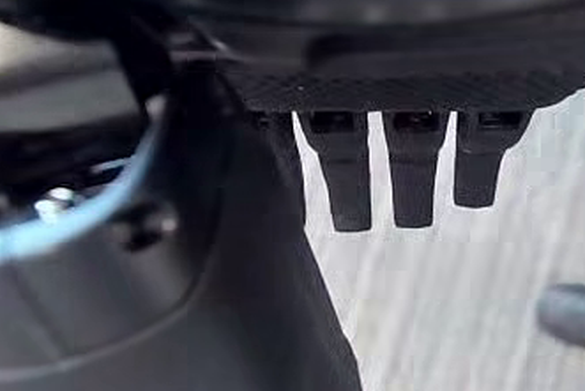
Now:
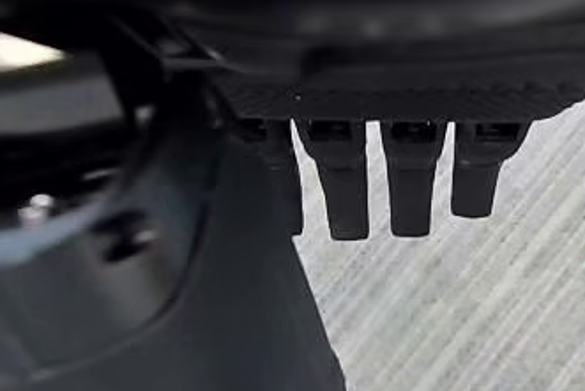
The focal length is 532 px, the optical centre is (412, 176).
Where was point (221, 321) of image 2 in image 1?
on the gripper
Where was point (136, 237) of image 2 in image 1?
on the gripper
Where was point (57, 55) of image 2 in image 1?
moved
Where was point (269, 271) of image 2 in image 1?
on the gripper
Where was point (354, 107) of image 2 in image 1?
on the gripper
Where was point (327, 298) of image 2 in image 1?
hidden
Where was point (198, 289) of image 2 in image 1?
on the gripper
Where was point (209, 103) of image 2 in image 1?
on the gripper
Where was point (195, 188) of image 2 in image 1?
on the gripper
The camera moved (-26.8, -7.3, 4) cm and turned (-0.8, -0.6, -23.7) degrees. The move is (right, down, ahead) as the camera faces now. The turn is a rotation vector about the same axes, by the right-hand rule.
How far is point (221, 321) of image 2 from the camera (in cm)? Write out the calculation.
In image 1: it moves with the camera, so can't triangulate
Depth ≈ 5.5 cm
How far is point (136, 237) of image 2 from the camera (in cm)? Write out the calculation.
In image 1: it moves with the camera, so can't triangulate
Depth ≈ 4.8 cm
